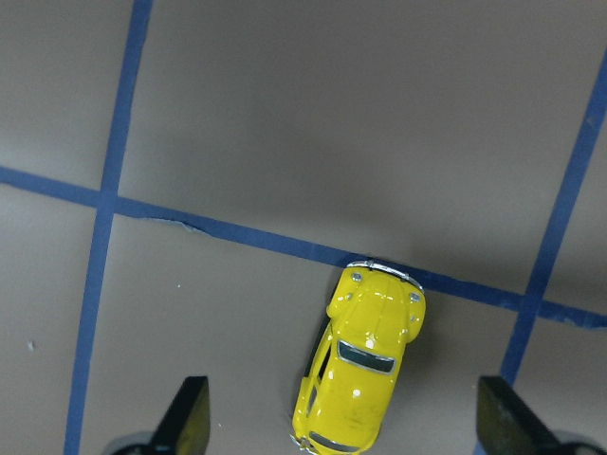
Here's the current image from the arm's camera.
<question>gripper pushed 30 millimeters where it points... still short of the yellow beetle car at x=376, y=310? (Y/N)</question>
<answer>Y.</answer>
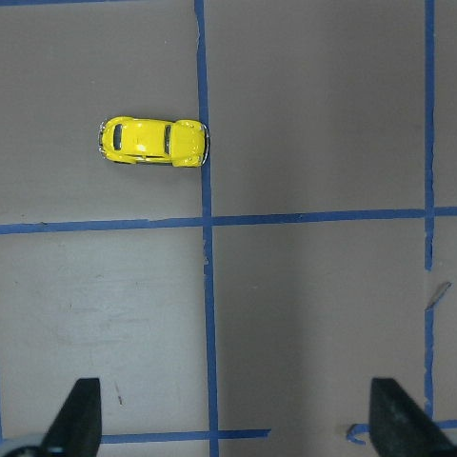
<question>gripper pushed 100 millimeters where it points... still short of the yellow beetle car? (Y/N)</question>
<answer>Y.</answer>
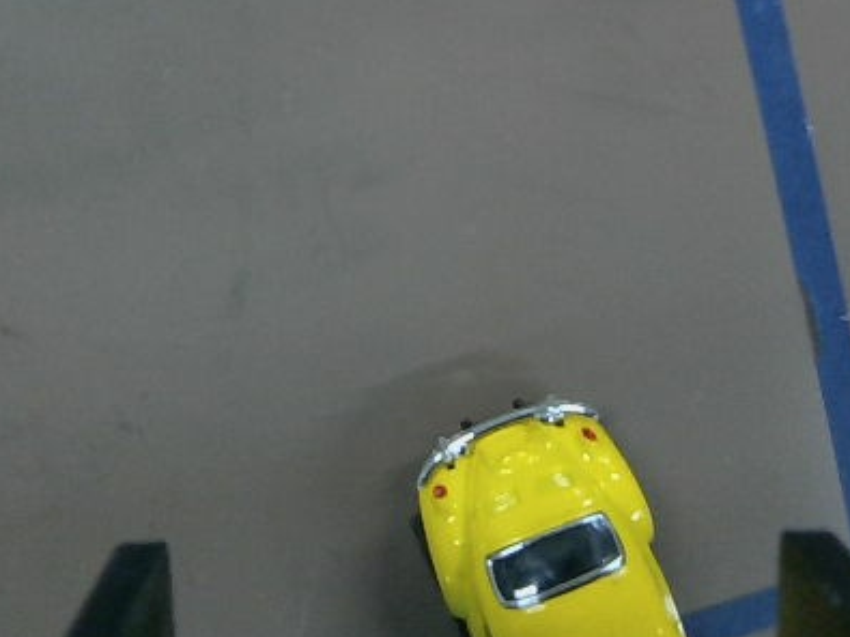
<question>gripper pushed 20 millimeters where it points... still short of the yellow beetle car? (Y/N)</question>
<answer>Y.</answer>
